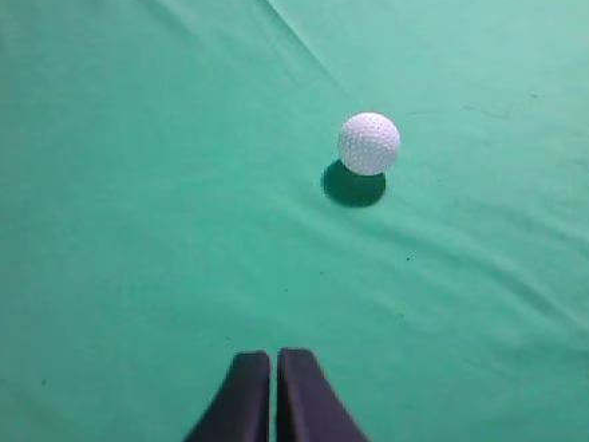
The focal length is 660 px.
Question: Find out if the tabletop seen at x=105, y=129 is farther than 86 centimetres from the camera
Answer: Nope.

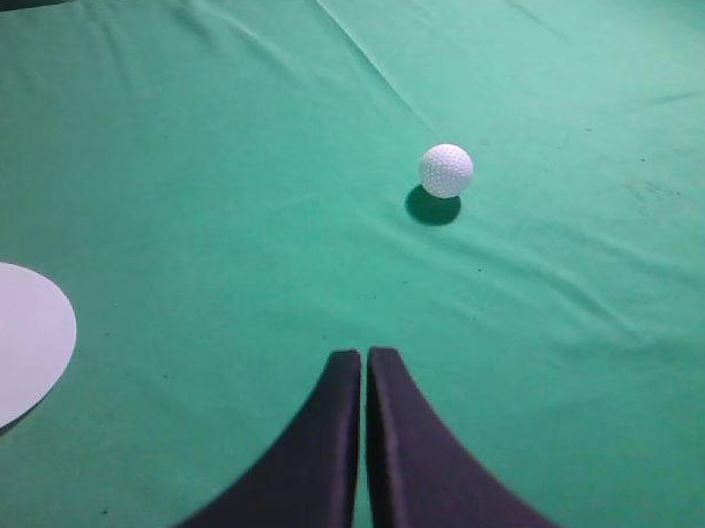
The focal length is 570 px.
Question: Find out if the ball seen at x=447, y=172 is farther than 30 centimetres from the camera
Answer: Yep.

